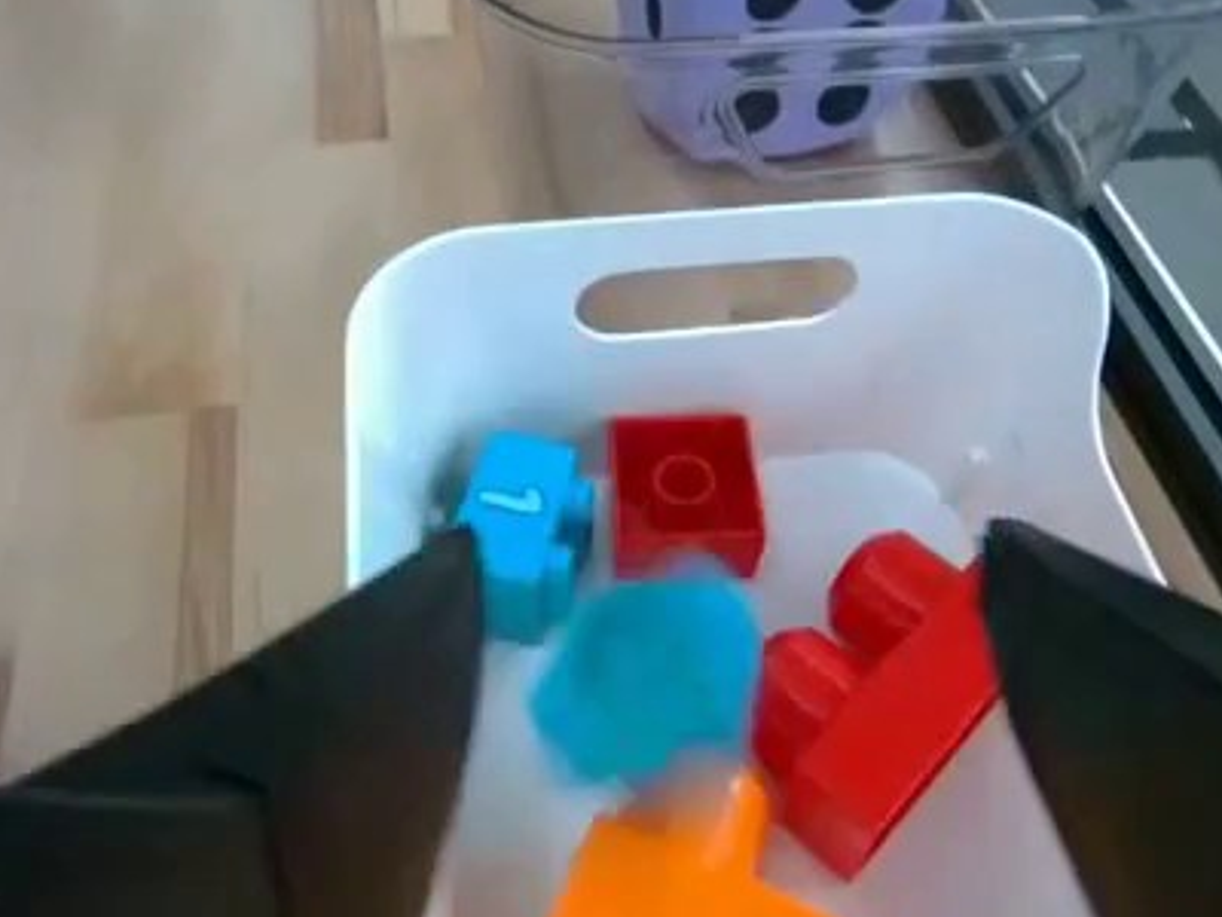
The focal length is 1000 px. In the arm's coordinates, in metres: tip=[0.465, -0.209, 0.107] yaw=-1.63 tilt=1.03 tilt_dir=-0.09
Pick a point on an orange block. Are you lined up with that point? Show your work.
Orange block: pixel (673, 894)
Where the gripper would land if lowered straight down: (706, 800)
Offset right in the image ~ -0.005 m
Offset up in the image ~ -0.015 m
Image right, in the arm's axes = (cos(yaw), sin(yaw)) = (cos(-1.63), sin(-1.63)) = (-0.059, -0.998)
Image up, in the arm's axes = (-sin(yaw), cos(yaw)) = (0.998, -0.059)
Move = offset right * image right + offset up * image up = -0.005 * (-0.059, -0.998) + (-0.015) * (0.998, -0.059) = (-0.015, 0.006) m
New position = tip + move = (0.465, -0.209) + (-0.015, 0.006) = (0.450, -0.203) m
Distance to move = sqrt((-0.015)**2 + 0.006**2) = 0.016 m
Lined up (within 0.02 m)? 0.016 < 0.02, so yes
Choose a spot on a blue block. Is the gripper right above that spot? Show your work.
Blue block: pixel (520, 518)
Where the gripper would land if lowered straight down: (706, 800)
Offset right in the image ~ -0.035 m
Offset up in the image ~ 0.052 m
Image right, in the arm's axes = (cos(yaw), sin(yaw)) = (cos(-1.63), sin(-1.63)) = (-0.059, -0.998)
Image up, in the arm's axes = (-sin(yaw), cos(yaw)) = (0.998, -0.059)
Move = offset right * image right + offset up * image up = -0.035 * (-0.059, -0.998) + 0.052 * (0.998, -0.059) = (0.054, 0.032) m
New position = tip + move = (0.465, -0.209) + (0.054, 0.032) = (0.519, -0.177) m
Distance to move = sqrt(0.054**2 + 0.032**2) = 0.063 m
Lined up (within 0.02 m)? 0.063 >= 0.02, so no
